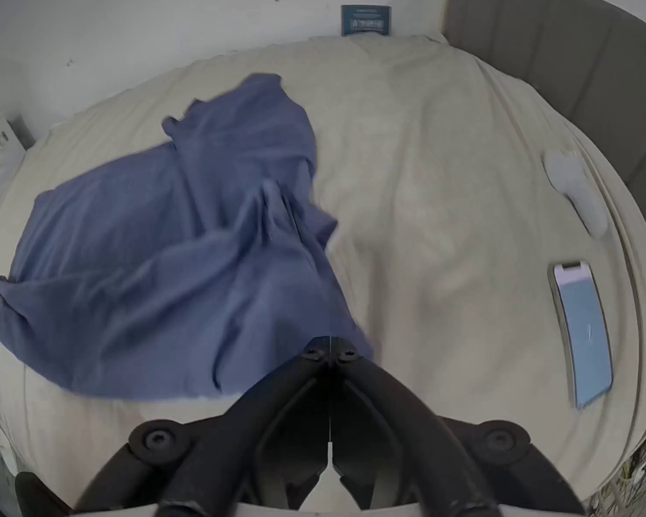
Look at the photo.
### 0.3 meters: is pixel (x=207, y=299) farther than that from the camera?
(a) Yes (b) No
b

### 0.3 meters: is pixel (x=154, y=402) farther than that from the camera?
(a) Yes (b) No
b

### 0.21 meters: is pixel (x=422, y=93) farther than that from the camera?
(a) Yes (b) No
a

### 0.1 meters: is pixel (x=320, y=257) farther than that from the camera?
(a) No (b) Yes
b

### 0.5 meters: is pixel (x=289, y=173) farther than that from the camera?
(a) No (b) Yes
a

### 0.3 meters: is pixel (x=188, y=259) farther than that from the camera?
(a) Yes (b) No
b

